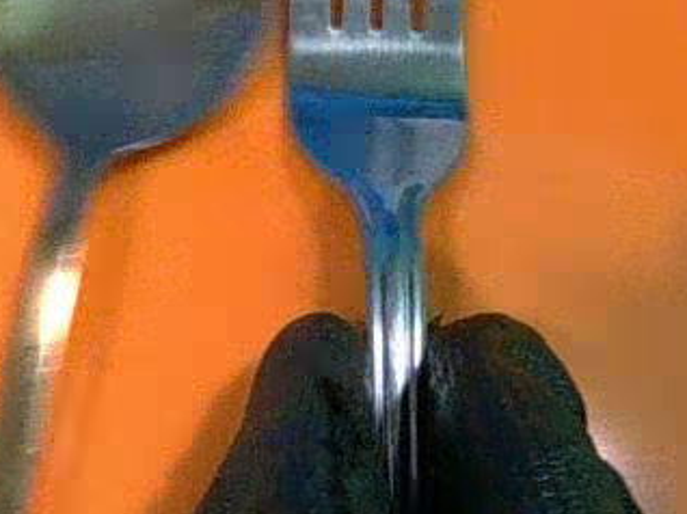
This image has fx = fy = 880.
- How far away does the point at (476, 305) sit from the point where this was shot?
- roughly 110 millimeters
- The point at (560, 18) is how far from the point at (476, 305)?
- roughly 45 millimeters
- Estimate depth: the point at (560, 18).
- roughly 124 millimeters
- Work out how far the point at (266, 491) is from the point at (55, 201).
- roughly 56 millimeters
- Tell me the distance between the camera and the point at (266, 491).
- roughly 67 millimeters
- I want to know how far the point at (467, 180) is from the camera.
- roughly 115 millimeters
